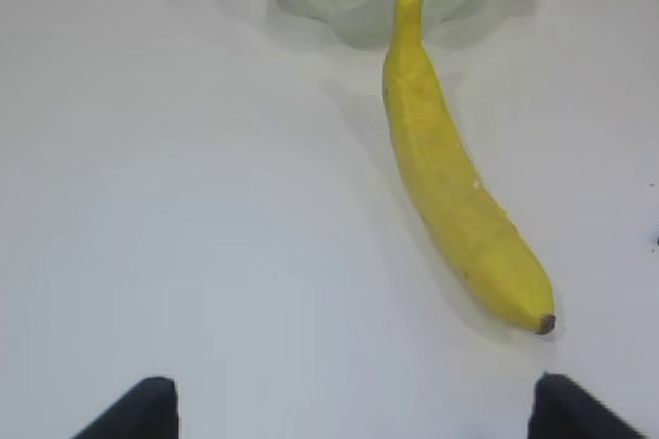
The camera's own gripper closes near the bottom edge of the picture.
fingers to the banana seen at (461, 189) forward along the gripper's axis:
27 centimeters
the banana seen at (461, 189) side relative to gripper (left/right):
right
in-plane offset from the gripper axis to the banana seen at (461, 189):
6 centimeters right, 4 centimeters down
